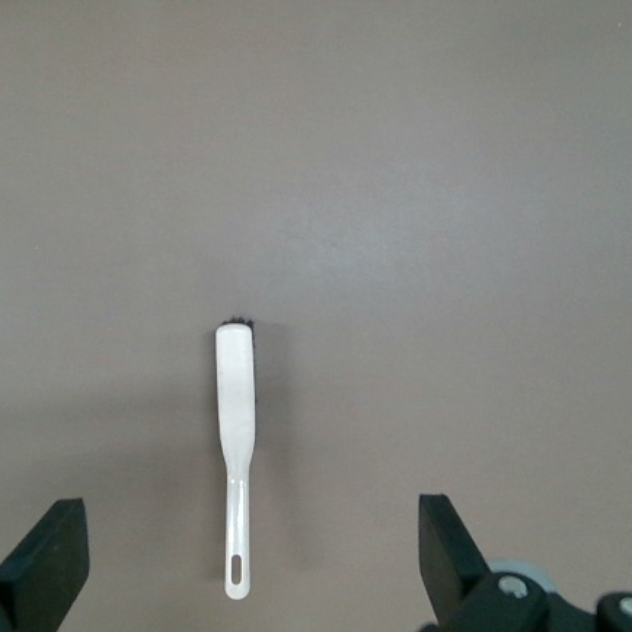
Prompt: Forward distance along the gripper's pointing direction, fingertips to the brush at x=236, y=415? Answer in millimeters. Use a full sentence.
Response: The approach depth from the fingertips to the brush at x=236, y=415 is about 421mm.

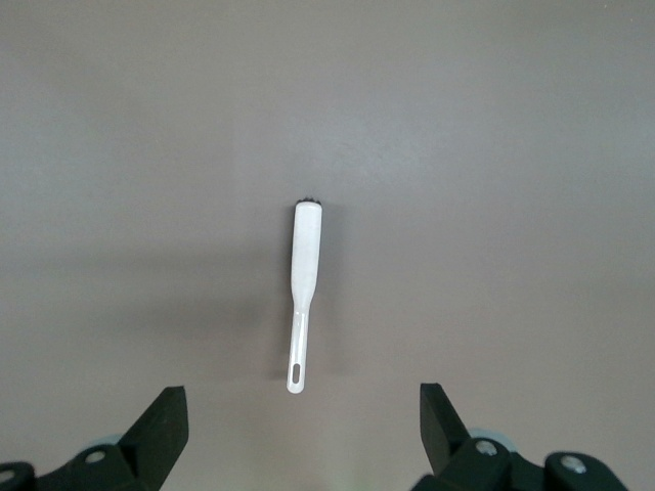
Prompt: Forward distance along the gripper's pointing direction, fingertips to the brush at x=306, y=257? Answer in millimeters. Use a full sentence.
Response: The approach depth from the fingertips to the brush at x=306, y=257 is about 419mm.

